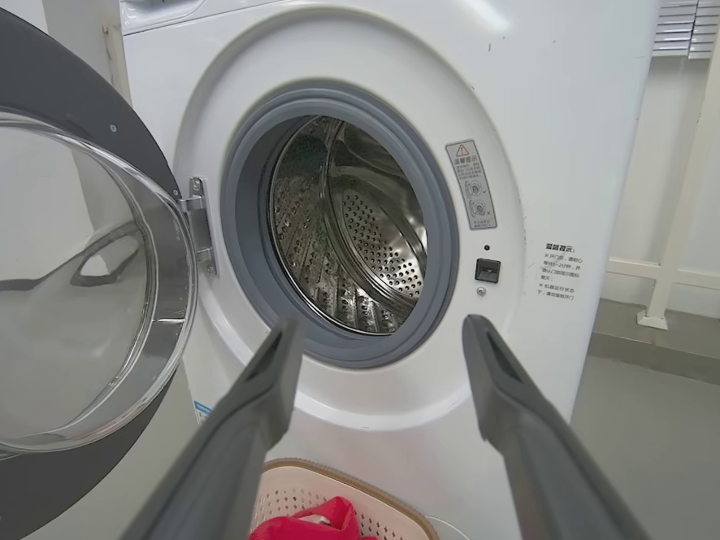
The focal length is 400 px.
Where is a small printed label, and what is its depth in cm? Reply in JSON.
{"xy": [463, 154], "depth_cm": 36.4}
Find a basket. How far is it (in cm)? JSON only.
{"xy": [301, 484], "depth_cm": 59.7}
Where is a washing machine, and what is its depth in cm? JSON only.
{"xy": [388, 112], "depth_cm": 38.7}
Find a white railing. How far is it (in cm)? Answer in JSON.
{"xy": [661, 272], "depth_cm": 109.8}
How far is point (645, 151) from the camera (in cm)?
111.5
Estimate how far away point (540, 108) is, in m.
0.306
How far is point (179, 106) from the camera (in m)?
0.500
